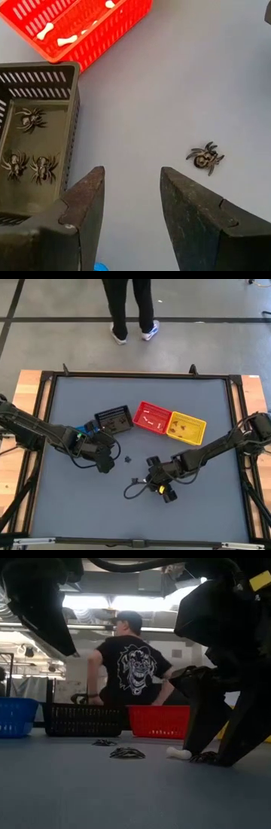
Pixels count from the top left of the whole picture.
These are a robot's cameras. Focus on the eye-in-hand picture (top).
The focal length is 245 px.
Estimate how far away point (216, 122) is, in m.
0.234
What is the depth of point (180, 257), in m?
0.081
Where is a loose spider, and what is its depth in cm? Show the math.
Location: (205, 157)
Endpoints: (195, 148), (217, 164)
Size in the image = sqrt((217 - 195)**2 + (164 - 148)**2) = 27 px
True size ~ 2.4 cm
Distance from the camera = focal length * true size / size in the image = 245 * 2.4 / 27 = 21.8 cm
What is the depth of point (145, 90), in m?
0.260
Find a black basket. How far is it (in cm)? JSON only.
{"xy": [13, 143], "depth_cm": 26.9}
